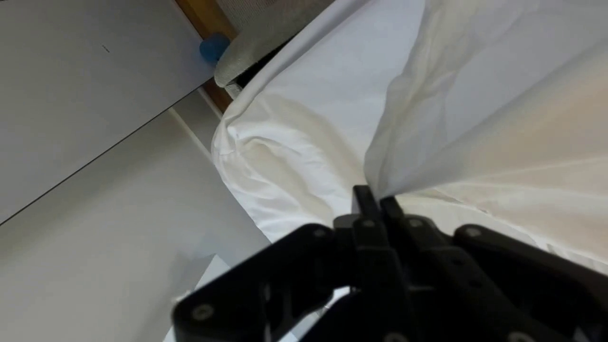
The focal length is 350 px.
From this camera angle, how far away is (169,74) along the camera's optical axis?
976 mm

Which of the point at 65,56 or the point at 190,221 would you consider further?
the point at 190,221

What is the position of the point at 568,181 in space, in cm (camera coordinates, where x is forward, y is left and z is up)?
(18.5, -14.0, -0.5)

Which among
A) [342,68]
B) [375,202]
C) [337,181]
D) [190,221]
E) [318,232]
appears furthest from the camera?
[190,221]

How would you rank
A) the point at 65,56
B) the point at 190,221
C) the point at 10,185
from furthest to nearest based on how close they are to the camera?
1. the point at 190,221
2. the point at 65,56
3. the point at 10,185

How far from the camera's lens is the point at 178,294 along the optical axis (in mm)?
841

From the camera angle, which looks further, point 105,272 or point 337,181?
point 105,272

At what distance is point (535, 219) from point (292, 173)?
301mm

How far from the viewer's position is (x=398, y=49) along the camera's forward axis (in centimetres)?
35.5

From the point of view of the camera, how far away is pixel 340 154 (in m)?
0.431

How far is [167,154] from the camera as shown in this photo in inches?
39.96

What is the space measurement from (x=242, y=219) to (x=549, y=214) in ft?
3.329

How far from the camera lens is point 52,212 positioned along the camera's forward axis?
73.9 cm

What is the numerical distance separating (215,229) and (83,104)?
0.478 m

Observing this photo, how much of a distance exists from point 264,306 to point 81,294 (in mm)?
822

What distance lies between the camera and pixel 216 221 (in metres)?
1.061

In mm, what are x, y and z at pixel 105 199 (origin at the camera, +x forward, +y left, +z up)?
(833, 479, -65)

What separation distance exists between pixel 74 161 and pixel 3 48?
9.71 inches

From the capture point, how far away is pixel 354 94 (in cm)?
39.0

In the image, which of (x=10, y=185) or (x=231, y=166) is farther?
(x=10, y=185)

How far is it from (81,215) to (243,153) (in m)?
0.551

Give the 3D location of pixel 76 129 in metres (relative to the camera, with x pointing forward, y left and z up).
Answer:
(0.739, 0.486, 0.090)

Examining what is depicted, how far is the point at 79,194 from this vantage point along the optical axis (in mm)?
790
